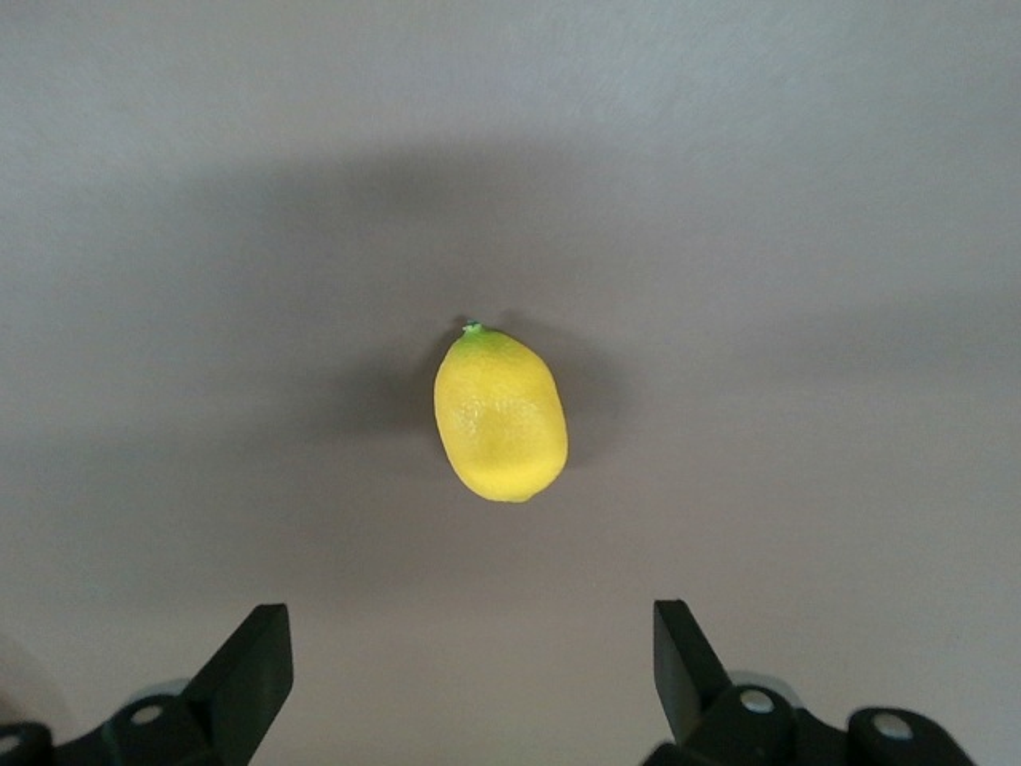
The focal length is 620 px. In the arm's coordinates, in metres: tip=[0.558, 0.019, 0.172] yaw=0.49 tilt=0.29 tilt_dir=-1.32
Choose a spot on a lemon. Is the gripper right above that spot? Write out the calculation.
Lemon: pixel (501, 423)
Where the gripper would land: (508, 399)
Gap right in the picture ≈ -0.003 m
Gap up in the picture ≈ -0.011 m
Picture right, in the arm's axes = (cos(yaw), sin(yaw)) = (cos(0.49), sin(0.49)) = (0.882, 0.471)
Picture up, in the arm's axes = (-sin(yaw), cos(yaw)) = (-0.471, 0.882)
Move = gap right × picture right + gap up × picture up = -0.003 × (0.882, 0.471) + (-0.011) × (-0.471, 0.882) = (0.003, -0.011) m
Target = tip + move = (0.558, 0.019) + (0.003, -0.011) = (0.561, 0.008) m
Length of the move = √(0.003² + (-0.011)²) = 0.011 m
Lined up (within 0.02 m)? 0.011 < 0.02, so yes
